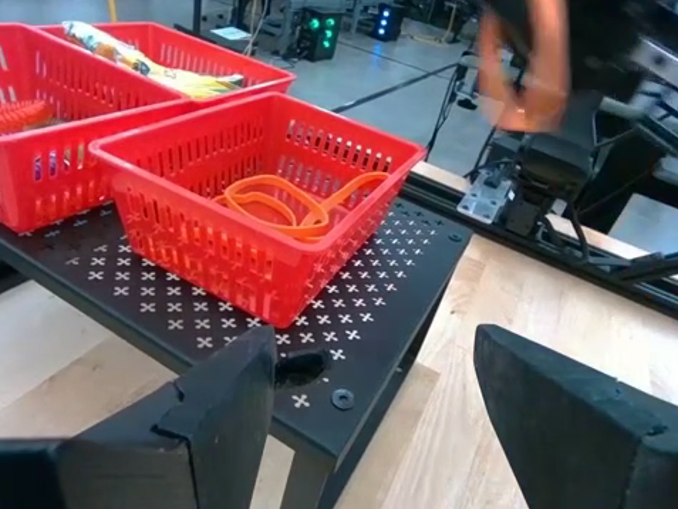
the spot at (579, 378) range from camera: 75 millimeters
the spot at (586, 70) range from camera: 217 millimeters
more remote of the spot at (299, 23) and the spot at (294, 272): The spot at (299, 23)
